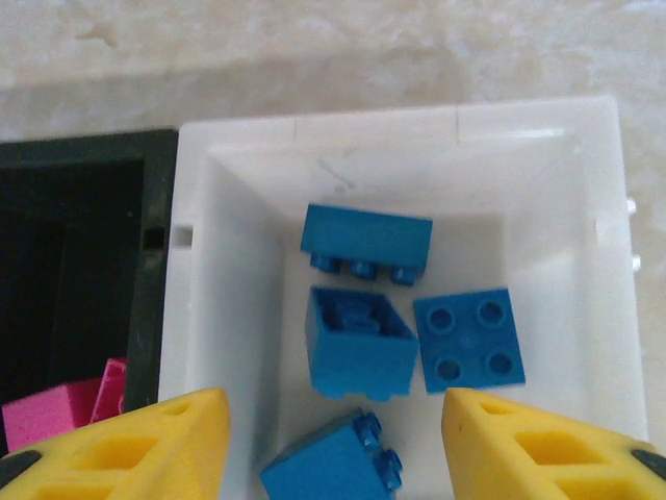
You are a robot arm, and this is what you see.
If you compare how far the blue lego seen at (x=368, y=240) and the pink brick seen at (x=37, y=417) are from the gripper's fingertips, which one is farther?
The pink brick
In this shot, which object is farther from the gripper's fingertips, the white tray seen at (x=518, y=181) or the blue brick seen at (x=361, y=348)?
The white tray
